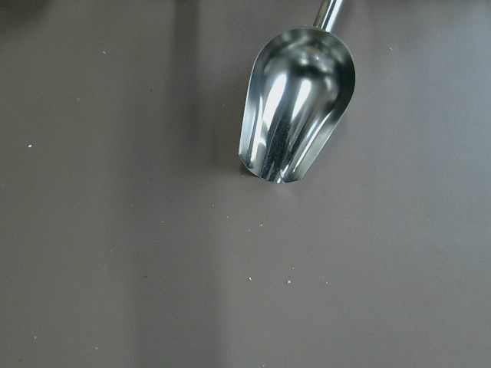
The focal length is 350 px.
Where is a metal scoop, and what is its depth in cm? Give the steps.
Location: (302, 77)
Endpoints: (251, 77), (349, 101)
Span in pixels = sqrt((349 - 251)^2 + (101 - 77)^2) = 101 px
Physical span ≈ 9.5 cm
Depth = focal length * physical span / span in pixels = 350 * 9.5 / 101 = 32.9 cm
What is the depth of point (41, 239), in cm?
36.7
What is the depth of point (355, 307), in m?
0.35
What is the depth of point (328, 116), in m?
0.34
